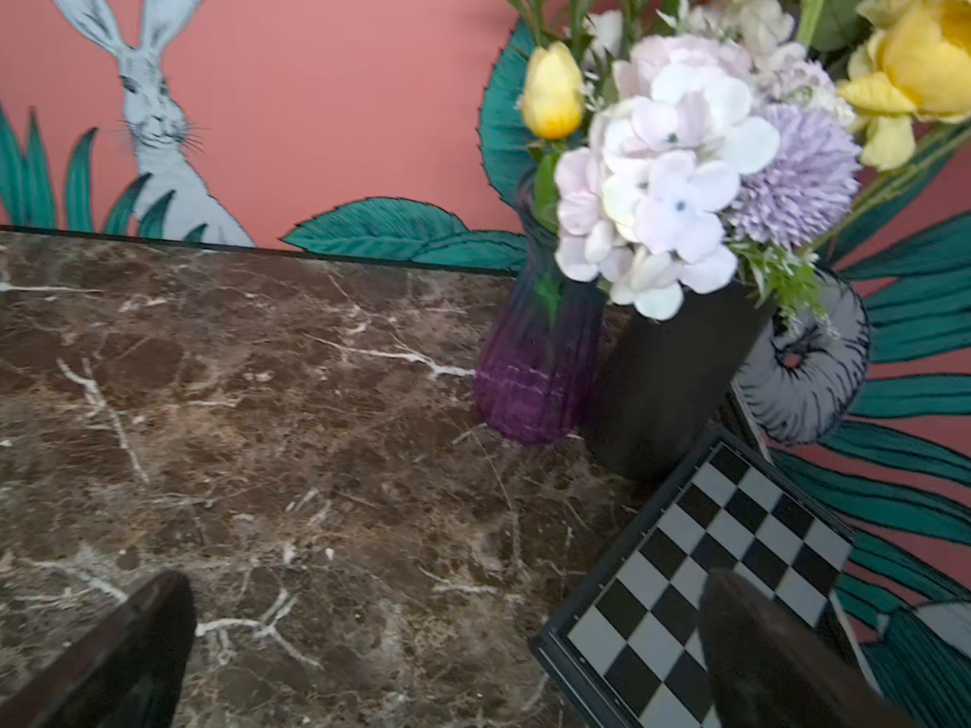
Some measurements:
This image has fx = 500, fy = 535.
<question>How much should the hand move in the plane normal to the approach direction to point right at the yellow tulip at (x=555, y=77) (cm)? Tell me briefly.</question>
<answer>Shift it 5.7 centimeters to the right and 7.2 centimeters up.</answer>
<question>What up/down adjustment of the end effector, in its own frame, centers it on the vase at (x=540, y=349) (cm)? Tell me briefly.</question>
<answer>Move 12.0 centimeters down.</answer>
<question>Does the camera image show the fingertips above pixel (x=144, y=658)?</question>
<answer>Yes.</answer>
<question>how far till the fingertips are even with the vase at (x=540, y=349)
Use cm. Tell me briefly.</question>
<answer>Roughly 28.4 centimeters.</answer>
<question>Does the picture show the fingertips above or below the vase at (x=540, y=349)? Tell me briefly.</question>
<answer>In the picture, the fingertips are below the vase at (x=540, y=349).</answer>
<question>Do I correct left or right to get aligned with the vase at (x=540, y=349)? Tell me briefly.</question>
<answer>Right, judging by the image.</answer>
